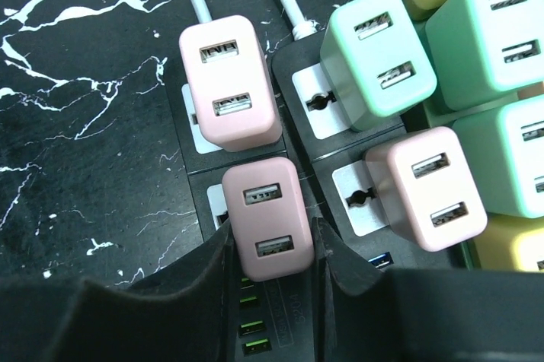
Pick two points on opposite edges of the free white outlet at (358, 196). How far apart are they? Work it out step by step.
True span ≈ 3.3 cm
Edge pixels: (347, 166), (372, 231)
Span in the image = sqrt((372 - 347)^2 + (231 - 166)^2) = 70 px
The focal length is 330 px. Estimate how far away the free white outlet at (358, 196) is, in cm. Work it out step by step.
Distance from the camera = focal length * true span / span in the image = 330 * 3.3 / 70 = 15.6 cm
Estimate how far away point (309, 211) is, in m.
0.162
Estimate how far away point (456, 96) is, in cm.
13.1
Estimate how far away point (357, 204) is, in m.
0.156
